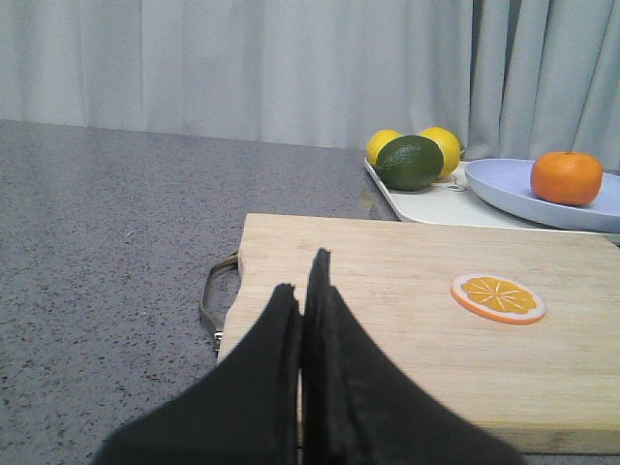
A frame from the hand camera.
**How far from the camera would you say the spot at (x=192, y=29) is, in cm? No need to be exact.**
From where the picture was taken, the spot at (x=192, y=29) is about 70 cm away.

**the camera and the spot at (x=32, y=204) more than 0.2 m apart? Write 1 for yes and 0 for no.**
1

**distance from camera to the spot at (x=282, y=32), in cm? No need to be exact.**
In camera coordinates, the spot at (x=282, y=32) has a depth of 71 cm.

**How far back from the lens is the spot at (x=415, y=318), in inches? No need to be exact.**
The spot at (x=415, y=318) lies at roughly 11 in from the camera.

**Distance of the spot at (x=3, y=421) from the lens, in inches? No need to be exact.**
The spot at (x=3, y=421) is at a depth of 8 in.

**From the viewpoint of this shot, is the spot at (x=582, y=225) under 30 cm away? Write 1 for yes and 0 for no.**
0

